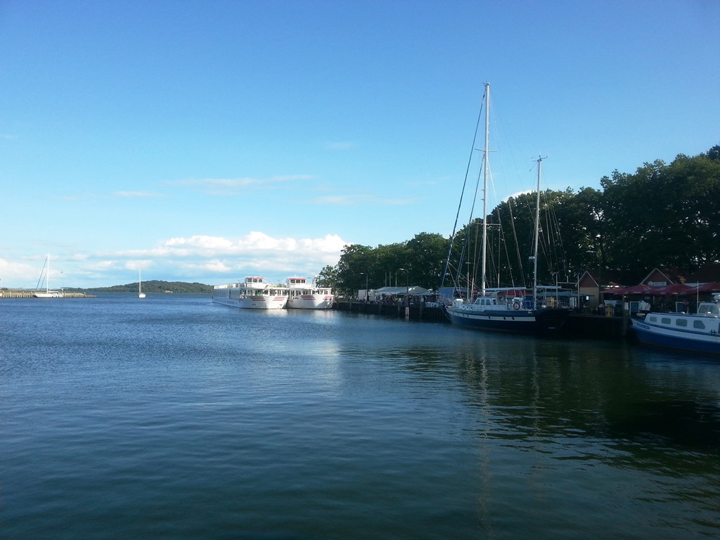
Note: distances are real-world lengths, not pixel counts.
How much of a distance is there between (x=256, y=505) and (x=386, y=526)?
8.37 ft

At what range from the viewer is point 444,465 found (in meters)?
13.3

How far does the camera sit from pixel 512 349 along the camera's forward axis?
4084cm

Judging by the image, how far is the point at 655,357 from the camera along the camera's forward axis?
119 feet

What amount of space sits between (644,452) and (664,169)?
5113 centimetres

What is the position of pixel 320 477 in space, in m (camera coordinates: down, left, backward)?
(4.53, 0.87, -12.34)

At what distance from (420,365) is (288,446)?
17258 millimetres

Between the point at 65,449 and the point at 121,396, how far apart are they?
6.95 meters

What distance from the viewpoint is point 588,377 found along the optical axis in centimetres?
2742

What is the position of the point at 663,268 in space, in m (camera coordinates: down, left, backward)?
(-0.11, -31.13, -58.12)

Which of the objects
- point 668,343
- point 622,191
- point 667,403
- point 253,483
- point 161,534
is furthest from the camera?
point 622,191

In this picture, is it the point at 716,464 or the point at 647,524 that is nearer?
the point at 647,524

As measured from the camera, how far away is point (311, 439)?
15312 millimetres

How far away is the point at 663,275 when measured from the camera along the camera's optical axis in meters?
56.4

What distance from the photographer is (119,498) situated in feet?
36.3

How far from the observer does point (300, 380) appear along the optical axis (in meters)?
25.7

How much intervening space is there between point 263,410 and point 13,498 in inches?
342

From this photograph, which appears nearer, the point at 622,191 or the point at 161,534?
the point at 161,534

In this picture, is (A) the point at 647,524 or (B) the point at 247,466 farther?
(B) the point at 247,466

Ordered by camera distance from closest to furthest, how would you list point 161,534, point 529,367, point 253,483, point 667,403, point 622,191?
point 161,534 → point 253,483 → point 667,403 → point 529,367 → point 622,191

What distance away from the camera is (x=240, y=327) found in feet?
210

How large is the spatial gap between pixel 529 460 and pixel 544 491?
2063 millimetres

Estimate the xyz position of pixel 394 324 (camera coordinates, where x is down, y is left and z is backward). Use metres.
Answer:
(7.03, -4.40, -73.12)
